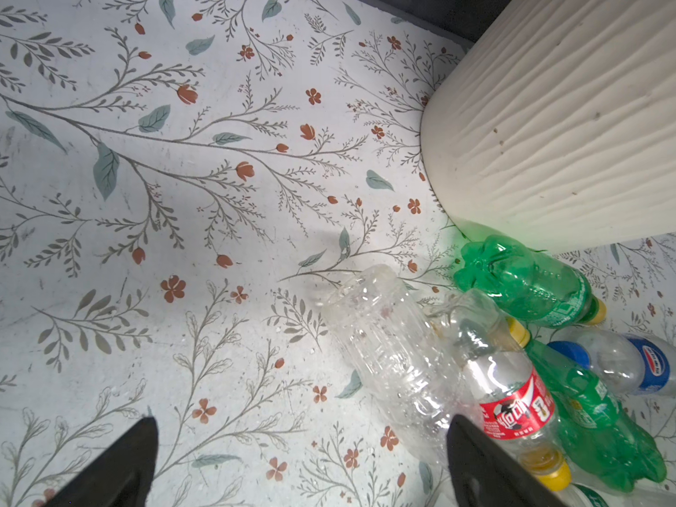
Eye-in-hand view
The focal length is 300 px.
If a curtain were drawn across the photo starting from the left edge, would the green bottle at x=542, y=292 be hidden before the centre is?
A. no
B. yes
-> A
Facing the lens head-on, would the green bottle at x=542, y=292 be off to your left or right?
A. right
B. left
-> B
